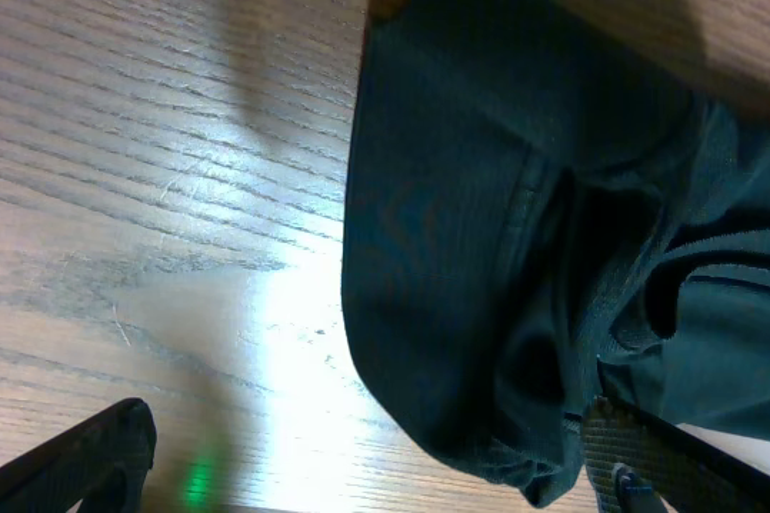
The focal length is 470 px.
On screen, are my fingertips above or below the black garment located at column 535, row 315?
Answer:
below
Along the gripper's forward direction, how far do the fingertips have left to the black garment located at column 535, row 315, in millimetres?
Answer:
approximately 66 millimetres
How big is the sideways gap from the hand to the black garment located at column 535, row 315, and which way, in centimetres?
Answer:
right 5.9 centimetres
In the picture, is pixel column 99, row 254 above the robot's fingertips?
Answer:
yes
